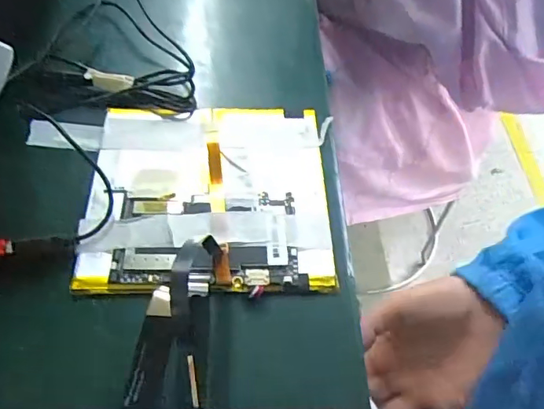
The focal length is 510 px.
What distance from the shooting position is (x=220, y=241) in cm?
26.0

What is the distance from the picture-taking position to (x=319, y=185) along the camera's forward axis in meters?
0.29

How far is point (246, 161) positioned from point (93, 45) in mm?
186

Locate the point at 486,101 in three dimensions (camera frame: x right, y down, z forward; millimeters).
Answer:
(214, -103, 512)

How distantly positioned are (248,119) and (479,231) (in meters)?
1.04

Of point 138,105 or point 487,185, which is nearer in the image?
point 138,105

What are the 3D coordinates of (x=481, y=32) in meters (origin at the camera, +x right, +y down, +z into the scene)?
(0.187, -0.153, 0.456)

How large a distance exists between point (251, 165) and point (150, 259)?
0.08 metres

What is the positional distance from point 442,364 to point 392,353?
0.03 meters

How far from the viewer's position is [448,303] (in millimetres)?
301

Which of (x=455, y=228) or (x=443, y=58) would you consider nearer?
(x=443, y=58)

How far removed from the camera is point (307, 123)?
31.6 cm

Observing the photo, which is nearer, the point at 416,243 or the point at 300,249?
the point at 300,249

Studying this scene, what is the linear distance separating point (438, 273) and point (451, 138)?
1.747 feet

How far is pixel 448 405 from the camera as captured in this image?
304mm

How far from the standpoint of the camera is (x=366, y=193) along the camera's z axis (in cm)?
75.9

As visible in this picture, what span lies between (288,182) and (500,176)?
1.19 meters

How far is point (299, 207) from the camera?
0.28 metres

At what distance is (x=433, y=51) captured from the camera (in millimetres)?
492

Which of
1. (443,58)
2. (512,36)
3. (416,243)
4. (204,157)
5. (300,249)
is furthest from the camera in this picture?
(416,243)

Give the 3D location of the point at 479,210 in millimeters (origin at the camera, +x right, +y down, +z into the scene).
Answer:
(500, 14, 1235)

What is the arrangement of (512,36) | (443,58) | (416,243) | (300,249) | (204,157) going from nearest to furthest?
1. (300,249)
2. (204,157)
3. (512,36)
4. (443,58)
5. (416,243)

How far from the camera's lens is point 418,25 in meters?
0.47
